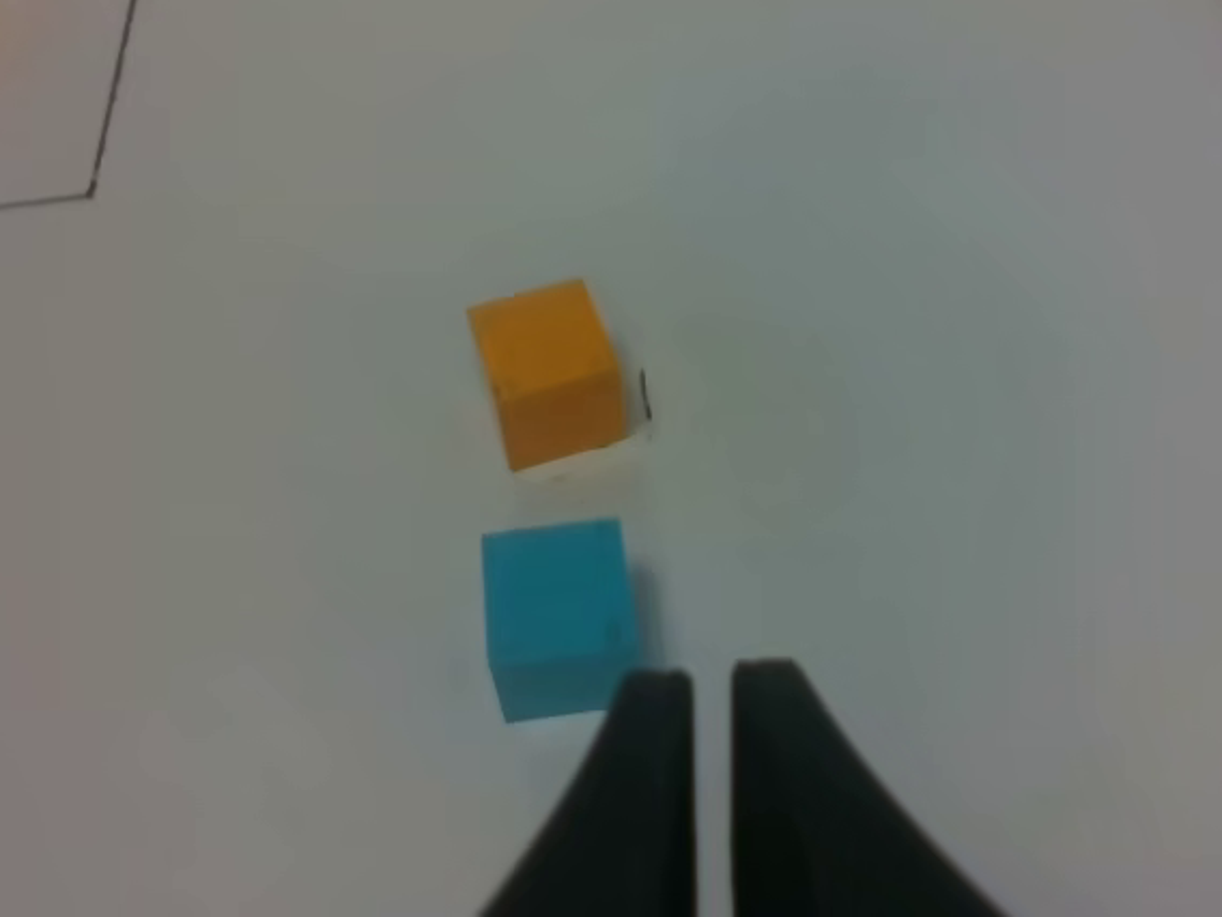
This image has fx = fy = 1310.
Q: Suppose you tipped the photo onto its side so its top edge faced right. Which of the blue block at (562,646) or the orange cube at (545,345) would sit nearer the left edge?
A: the blue block
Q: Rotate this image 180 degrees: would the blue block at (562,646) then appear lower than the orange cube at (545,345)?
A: no
